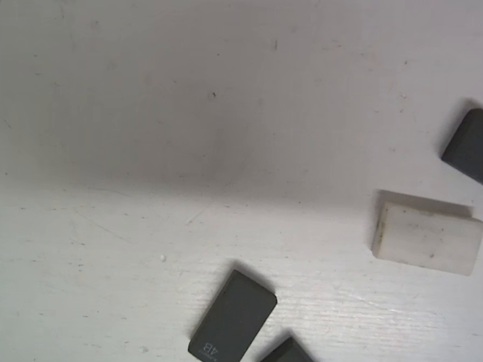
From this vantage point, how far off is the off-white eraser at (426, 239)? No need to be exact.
Close to 16 cm.
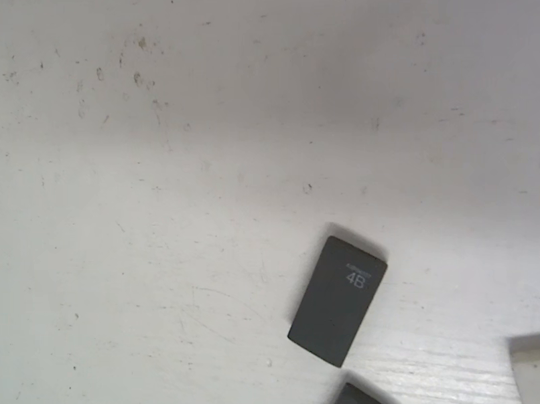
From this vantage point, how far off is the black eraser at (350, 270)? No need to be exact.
Close to 17 cm.
